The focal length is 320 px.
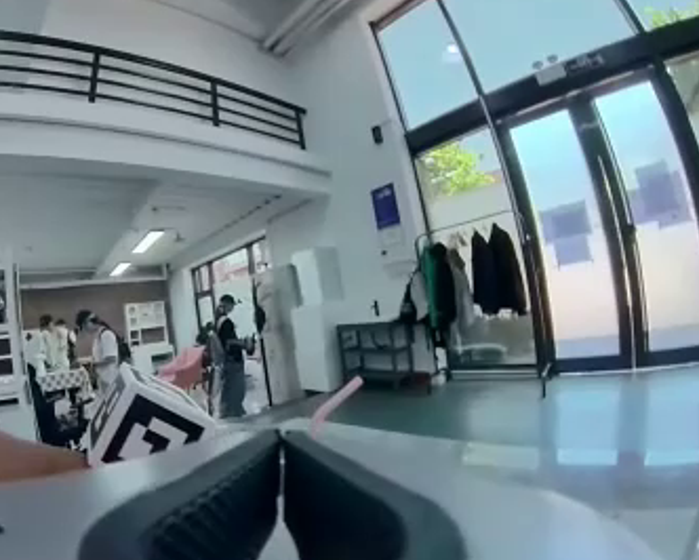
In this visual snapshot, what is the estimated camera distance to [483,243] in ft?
9.49

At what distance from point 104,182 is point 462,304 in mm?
3600

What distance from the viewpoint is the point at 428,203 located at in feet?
11.20

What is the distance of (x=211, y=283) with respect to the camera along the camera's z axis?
491.7cm

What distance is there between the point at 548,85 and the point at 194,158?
335.8cm

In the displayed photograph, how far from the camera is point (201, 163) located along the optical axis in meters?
2.55

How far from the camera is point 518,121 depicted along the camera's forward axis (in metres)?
2.79

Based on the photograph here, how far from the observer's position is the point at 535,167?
2768 mm

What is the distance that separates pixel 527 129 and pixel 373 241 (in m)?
1.91

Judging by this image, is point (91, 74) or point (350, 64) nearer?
point (91, 74)

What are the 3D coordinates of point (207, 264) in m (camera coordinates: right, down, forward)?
(-2.390, -0.261, 5.004)

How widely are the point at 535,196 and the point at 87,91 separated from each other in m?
4.19

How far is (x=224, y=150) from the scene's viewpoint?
2.75 meters

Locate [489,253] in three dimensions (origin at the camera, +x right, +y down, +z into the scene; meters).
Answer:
(1.273, -0.229, 2.853)

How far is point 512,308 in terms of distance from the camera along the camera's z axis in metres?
2.77

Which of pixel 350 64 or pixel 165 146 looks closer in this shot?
pixel 165 146

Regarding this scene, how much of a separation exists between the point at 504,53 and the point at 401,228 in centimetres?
213.6

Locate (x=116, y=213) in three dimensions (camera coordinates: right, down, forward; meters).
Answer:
(-2.757, -0.796, 3.116)

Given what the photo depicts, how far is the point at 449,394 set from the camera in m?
2.88

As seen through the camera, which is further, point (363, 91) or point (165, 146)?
point (363, 91)

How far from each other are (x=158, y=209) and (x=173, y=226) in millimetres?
644
